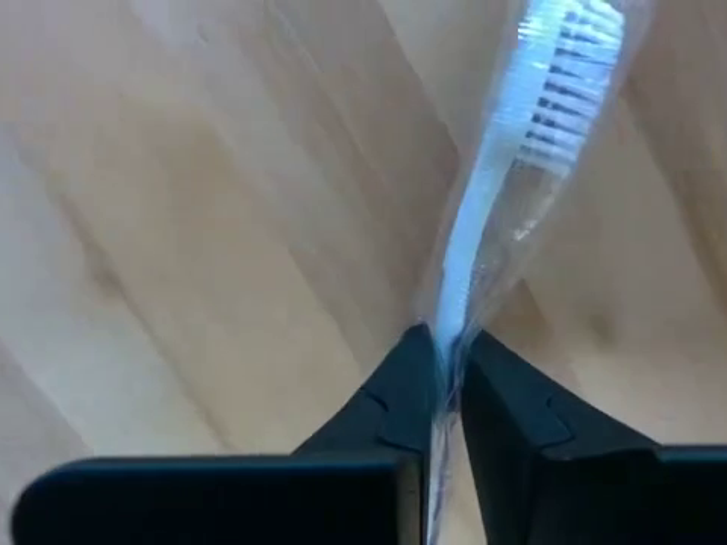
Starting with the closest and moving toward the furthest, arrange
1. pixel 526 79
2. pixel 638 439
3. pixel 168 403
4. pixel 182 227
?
pixel 638 439 < pixel 526 79 < pixel 182 227 < pixel 168 403

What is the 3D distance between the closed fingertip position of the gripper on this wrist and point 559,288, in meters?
0.03

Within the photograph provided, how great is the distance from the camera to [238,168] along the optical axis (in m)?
0.12

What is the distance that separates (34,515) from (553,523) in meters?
0.05

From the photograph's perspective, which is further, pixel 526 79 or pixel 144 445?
pixel 144 445

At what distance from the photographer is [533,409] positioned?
2.63 inches

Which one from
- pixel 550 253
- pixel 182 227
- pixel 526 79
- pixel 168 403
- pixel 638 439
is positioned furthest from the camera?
pixel 168 403

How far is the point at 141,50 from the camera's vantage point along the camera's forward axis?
11.5 centimetres

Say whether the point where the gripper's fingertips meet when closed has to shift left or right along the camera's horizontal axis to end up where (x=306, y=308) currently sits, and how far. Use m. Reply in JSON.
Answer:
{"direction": "left", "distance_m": 0.034}

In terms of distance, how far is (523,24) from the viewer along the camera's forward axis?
0.09 meters

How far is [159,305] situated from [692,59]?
13.9cm

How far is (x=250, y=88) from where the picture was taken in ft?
0.37

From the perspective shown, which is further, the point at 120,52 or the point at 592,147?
the point at 120,52

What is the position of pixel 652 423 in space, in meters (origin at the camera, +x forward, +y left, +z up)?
(0.117, -0.072, -0.038)

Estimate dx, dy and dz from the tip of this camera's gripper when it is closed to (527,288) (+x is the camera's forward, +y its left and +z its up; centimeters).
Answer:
(0.4, -1.8, 1.4)

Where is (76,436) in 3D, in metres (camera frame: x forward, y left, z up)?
(0.168, 0.093, -0.053)

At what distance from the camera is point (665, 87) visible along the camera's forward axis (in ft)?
0.30

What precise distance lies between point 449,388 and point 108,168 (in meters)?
0.10

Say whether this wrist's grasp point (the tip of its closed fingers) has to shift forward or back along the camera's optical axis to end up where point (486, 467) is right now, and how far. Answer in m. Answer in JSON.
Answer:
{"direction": "back", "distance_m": 0.028}

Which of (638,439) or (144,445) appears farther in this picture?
(144,445)

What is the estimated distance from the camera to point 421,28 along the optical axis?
0.10 m

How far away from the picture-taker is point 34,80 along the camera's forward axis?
12.5 centimetres

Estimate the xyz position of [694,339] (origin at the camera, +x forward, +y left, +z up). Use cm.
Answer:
(10.7, -7.6, -1.6)

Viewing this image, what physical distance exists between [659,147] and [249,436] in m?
0.13

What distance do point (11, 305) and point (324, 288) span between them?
98 mm

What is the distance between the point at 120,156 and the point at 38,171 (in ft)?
0.08

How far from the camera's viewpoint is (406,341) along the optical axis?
9.5 cm
